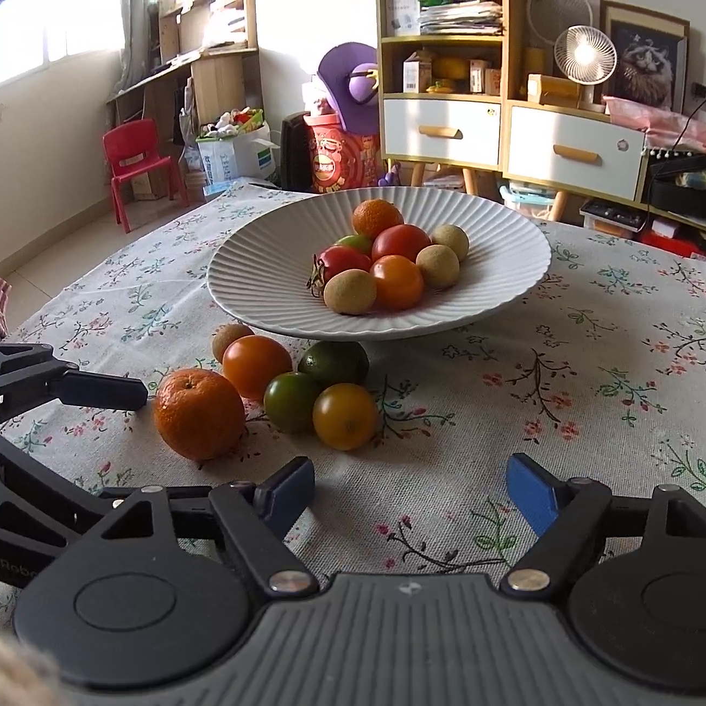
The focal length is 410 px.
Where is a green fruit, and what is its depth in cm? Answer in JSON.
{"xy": [292, 393], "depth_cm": 16.7}
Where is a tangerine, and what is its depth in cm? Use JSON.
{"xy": [199, 415], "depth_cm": 14.9}
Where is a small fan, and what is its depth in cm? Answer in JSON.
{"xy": [585, 55], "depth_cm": 77.9}
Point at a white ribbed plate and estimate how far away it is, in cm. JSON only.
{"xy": [259, 270], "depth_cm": 24.0}
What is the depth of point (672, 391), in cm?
18.4
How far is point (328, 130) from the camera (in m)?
1.17
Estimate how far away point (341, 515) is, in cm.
14.5
